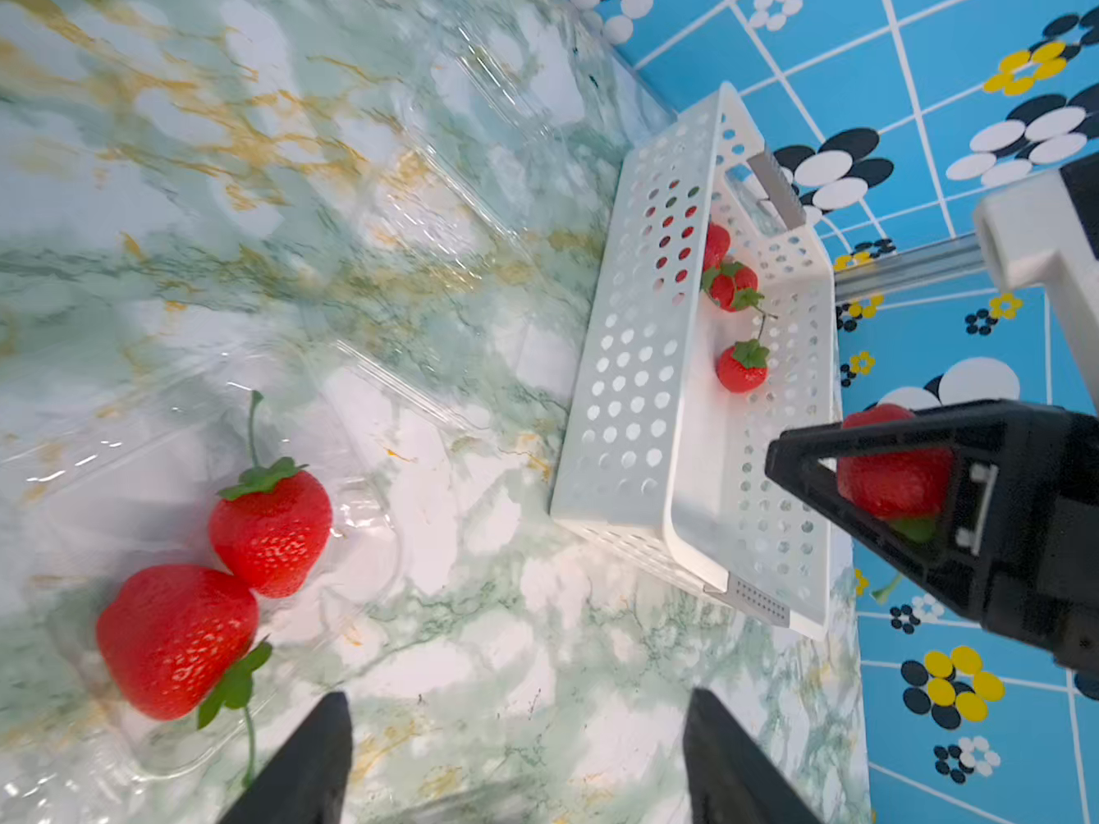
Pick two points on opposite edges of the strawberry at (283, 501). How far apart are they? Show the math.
True size ≈ 3.4 cm
Endpoints: (234, 485), (332, 518)
Apparent size = √((332 - 234)² + (518 - 485)²) = 103 px
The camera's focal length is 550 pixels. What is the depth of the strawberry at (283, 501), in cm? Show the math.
Depth = focal length × true size / apparent size = 550 × 3.4 / 103 = 18.2 cm
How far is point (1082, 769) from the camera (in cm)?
57.0
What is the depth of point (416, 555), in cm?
25.5
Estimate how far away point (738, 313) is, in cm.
49.7
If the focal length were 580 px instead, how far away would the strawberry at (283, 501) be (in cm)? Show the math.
Depth = focal length × true size / apparent size = 580 × 3.4 / 103 = 19.1 cm
